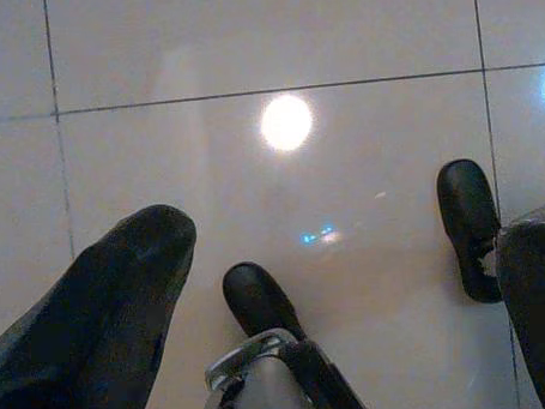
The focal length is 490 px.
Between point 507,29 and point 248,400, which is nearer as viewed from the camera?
point 248,400

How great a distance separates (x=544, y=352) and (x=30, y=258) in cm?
68.1

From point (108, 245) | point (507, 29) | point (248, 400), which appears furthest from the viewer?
point (507, 29)

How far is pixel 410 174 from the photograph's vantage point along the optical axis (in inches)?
24.84

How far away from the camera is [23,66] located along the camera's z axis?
25.11 inches

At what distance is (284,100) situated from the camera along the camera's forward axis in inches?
24.86

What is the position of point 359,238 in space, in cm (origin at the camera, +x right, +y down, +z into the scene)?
(11.5, 4.4, 63.5)

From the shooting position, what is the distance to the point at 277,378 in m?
0.281

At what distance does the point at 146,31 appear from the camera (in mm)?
632

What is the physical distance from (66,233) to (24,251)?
59 millimetres

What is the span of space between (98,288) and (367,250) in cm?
58.3

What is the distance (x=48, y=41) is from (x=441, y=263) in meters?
0.584

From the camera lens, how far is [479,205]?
601 mm

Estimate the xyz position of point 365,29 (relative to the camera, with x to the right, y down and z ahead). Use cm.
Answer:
(12.3, -22.9, 62.5)

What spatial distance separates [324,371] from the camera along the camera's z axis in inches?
11.70

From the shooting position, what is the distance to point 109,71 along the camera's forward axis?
2.084 feet

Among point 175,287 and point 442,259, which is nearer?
point 175,287

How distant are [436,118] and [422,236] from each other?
156 mm

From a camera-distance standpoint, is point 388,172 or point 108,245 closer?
point 108,245

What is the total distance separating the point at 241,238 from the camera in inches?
25.27

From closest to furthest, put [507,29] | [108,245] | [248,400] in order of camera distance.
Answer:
[108,245] < [248,400] < [507,29]

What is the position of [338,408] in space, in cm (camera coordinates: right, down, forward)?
(3.9, 11.8, 28.4)

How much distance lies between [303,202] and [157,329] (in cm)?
55.5
